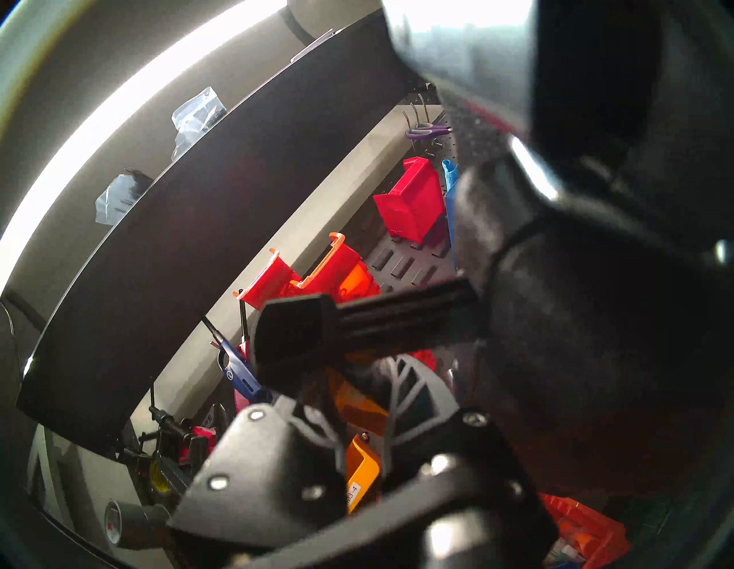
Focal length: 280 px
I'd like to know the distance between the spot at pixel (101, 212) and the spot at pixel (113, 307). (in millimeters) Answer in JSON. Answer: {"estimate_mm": 199}
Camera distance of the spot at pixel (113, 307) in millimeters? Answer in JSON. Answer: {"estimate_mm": 505}
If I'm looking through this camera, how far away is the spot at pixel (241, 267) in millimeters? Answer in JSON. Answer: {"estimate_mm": 711}
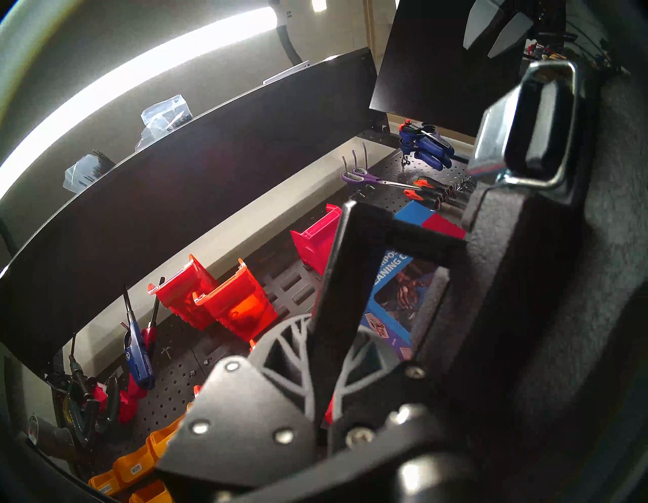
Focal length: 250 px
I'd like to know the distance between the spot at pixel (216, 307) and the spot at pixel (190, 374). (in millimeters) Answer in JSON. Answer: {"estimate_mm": 210}
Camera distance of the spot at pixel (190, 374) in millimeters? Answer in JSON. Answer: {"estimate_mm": 477}
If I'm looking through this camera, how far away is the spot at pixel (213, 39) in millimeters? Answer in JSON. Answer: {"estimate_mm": 599}
